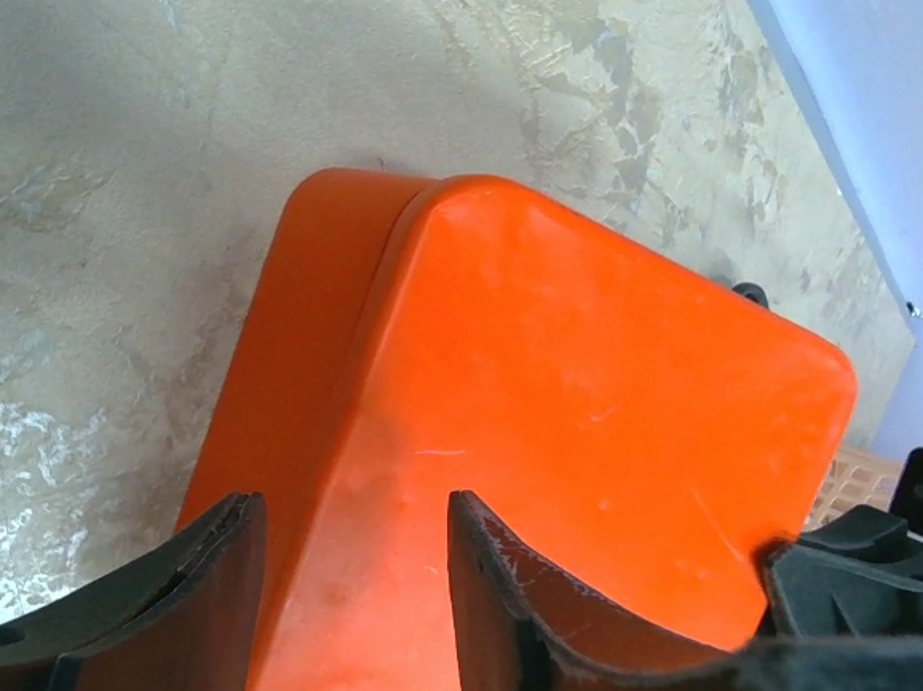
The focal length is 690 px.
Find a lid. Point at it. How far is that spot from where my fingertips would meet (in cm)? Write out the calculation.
Where the fingertips would meet: pixel (354, 506), depth ≈ 14.8 cm
Lid: pixel (596, 415), depth ≈ 18.6 cm
Ahead = object depth - fingertip depth = 18.6 - 14.8 = 3.8 cm
Right of the fingertips ≈ 6.4 cm
Down from the fingertips ≈ -1.8 cm
Total distance = √(ahead² + right² + down²) = √(3.8² + 6.4² + (-1.8)²) = 7.7 cm
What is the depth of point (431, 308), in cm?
15.8
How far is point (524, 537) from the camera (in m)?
0.187
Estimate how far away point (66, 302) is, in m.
0.180
